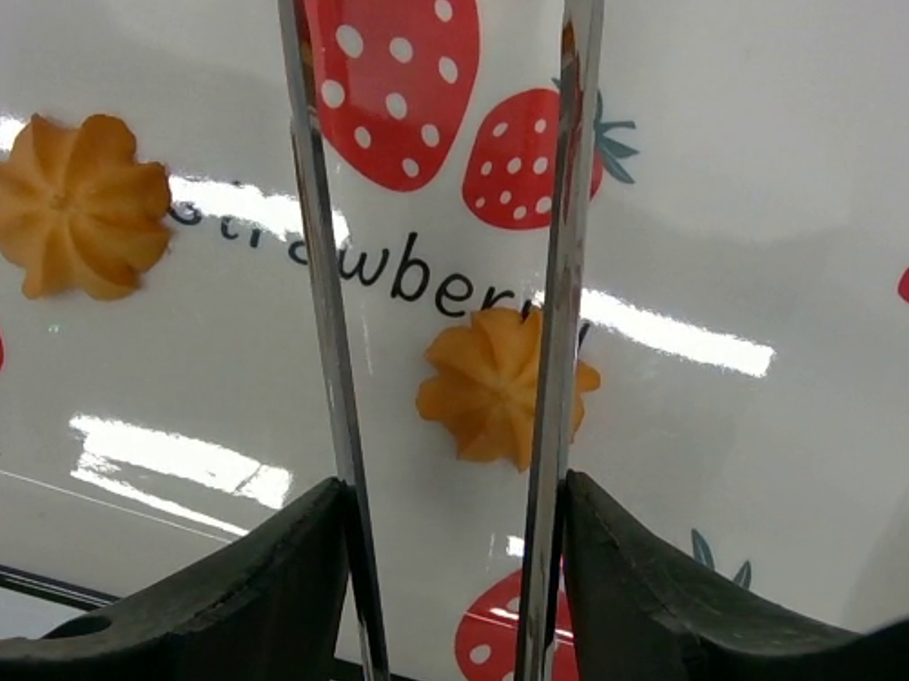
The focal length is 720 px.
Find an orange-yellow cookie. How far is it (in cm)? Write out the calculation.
Location: (80, 209)
Endpoints: (74, 129), (74, 287)
Apparent size = 287 - 129 = 158 px
Actual size ~ 3.6 cm
Distance from the camera = focal length * actual size / apparent size = 720 * 3.6 / 158 = 16.4 cm
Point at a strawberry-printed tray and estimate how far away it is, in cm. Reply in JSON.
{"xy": [822, 305], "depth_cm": 18.7}
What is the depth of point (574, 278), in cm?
18.1
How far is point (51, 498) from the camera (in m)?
0.184
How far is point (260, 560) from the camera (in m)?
0.097
